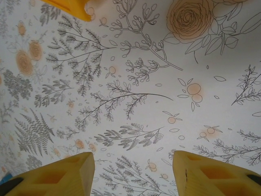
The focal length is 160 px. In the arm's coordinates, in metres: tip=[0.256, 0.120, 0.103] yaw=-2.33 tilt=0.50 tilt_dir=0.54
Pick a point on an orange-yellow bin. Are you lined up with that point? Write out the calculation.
Orange-yellow bin: pixel (71, 8)
Going straight down, the gripper lands at: (172, 107)
Gap right in the picture ≈ -0.087 m
Gap up in the picture ≈ 0.098 m
Picture right, in the arm's axes = (cos(yaw), sin(yaw)) = (cos(-2.33), sin(-2.33)) = (-0.688, -0.725)
Picture up, in the arm's axes = (-sin(yaw), cos(yaw)) = (0.725, -0.688)
Move = gap right × picture right + gap up × picture up = -0.087 × (-0.688, -0.725) + 0.098 × (0.725, -0.688) = (0.131, -0.004) m
Target = tip + move = (0.256, 0.120) + (0.131, -0.004) = (0.387, 0.116) m
Length of the move = √(0.131² + (-0.004)²) = 0.131 m
Lined up (within 0.02 m)? 0.131 ≥ 0.02, so no
